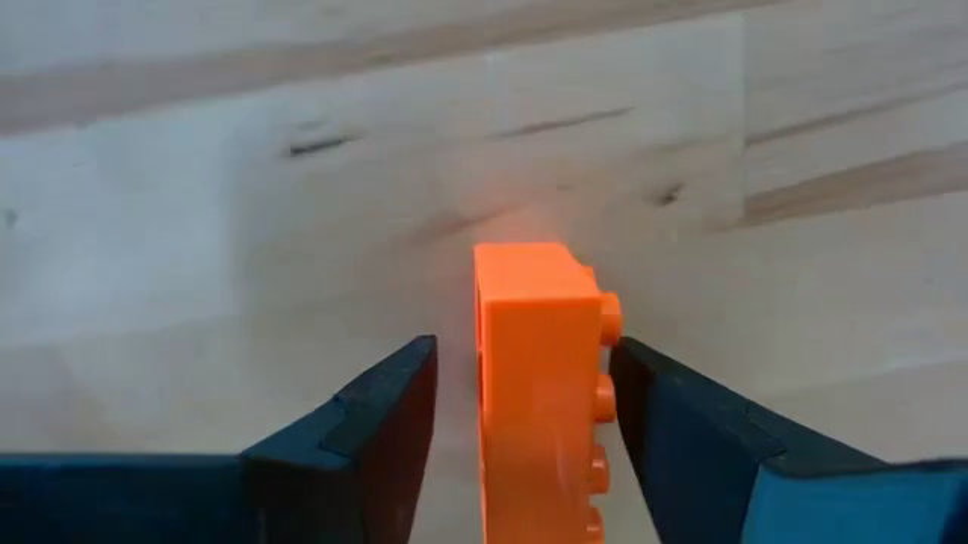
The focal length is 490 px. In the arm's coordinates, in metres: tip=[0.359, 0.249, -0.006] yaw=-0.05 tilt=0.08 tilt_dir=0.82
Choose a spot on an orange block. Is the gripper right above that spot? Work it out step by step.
Orange block: at (539, 384)
Spot straight below the gripper: (532, 361)
Error right in the image ≈ -0.002 m
Error up in the image ≈ 0.009 m, after correcting for the viewing angle (in raw pixels, the point is below the landing spot)
Image right, in the arm's axes = (cos(yaw), sin(yaw)) = (cos(-0.05), sin(-0.05)) = (0.999, -0.050)
Image up, in the arm's axes = (-sin(yaw), cos(yaw)) = (0.050, 0.999)
Move = error right × image right + error up × image up = -0.002 × (0.999, -0.050) + 0.009 × (0.050, 0.999) = (-0.002, 0.009) m
Goal = tip + move = (0.359, 0.249) + (-0.002, 0.009) = (0.357, 0.258) m
Distance to move = √((-0.002)² + 0.009²) = 0.009 m
Lined up (within 0.02 m)? 0.009 < 0.02, so yes
